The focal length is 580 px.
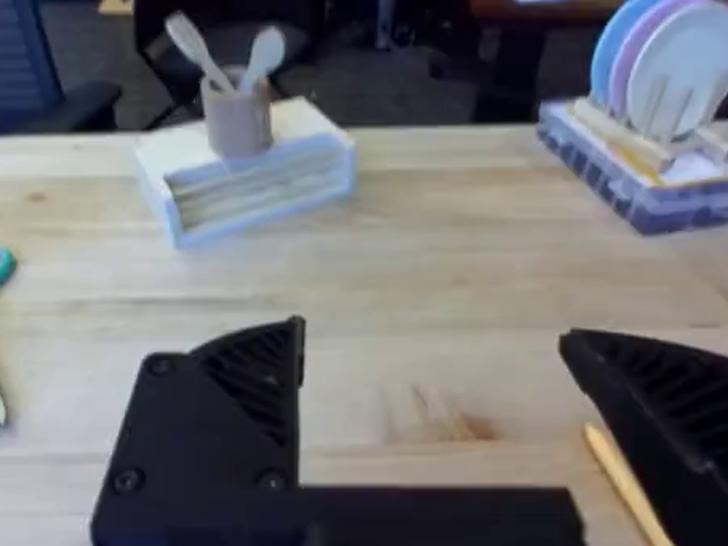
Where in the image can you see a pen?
(628,487)

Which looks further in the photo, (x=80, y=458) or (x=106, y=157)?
(x=106, y=157)

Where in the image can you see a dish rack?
[663,149]

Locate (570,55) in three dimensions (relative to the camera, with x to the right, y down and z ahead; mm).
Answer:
(872, -927, 2602)

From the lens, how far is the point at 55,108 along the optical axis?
99.1cm

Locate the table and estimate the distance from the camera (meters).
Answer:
(440, 260), 0.472 meters

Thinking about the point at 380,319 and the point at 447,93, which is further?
the point at 447,93

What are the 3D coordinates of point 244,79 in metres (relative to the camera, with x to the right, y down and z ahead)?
(-0.098, -0.157, 0.468)

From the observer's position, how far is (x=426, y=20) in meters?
2.93

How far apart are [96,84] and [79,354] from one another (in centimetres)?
85.2

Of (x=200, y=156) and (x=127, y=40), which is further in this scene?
(x=127, y=40)

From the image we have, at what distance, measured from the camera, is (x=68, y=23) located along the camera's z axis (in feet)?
9.41

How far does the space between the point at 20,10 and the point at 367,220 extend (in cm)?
96.0

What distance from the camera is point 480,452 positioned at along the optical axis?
356 mm

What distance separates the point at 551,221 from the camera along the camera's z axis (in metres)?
0.51

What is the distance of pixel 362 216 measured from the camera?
50.5 cm

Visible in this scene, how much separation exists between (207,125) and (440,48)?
2.45m

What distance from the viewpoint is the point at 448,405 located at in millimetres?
377

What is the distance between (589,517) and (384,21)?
2874 millimetres

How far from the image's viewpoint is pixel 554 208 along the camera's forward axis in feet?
1.72
